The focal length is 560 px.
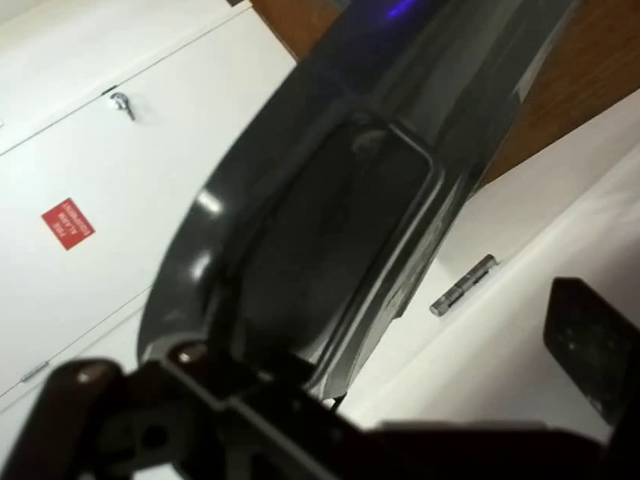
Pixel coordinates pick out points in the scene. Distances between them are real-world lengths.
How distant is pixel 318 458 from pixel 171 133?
109.96 inches

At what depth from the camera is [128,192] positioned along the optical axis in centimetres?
261.6

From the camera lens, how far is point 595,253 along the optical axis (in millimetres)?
704

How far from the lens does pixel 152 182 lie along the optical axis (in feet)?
8.721

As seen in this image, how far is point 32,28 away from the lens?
2.640m

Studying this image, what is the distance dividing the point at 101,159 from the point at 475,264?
7.025 ft

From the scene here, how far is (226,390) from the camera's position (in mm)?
99

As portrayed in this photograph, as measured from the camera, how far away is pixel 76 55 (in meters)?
2.665

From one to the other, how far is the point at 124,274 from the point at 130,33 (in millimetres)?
1210

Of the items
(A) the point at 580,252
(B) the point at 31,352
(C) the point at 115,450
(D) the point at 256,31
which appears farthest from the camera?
(D) the point at 256,31

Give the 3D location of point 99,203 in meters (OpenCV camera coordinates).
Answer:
(-1.026, -0.168, 2.570)

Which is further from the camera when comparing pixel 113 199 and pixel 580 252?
pixel 113 199

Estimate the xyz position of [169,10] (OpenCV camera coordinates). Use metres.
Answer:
(-0.772, -1.178, 2.850)

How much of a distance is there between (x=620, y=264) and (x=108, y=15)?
2.782 meters

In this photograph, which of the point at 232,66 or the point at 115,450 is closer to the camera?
the point at 115,450

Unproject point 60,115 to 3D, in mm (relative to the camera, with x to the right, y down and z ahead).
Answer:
(-1226, -590, 2595)

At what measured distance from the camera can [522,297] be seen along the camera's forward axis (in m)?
0.744

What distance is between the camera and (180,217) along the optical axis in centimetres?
267.5

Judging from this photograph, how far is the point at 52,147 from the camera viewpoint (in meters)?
2.549

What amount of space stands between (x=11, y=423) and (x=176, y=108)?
1595 millimetres

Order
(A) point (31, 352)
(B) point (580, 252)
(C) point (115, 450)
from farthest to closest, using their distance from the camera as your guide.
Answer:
1. (A) point (31, 352)
2. (B) point (580, 252)
3. (C) point (115, 450)

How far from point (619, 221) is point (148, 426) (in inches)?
29.81
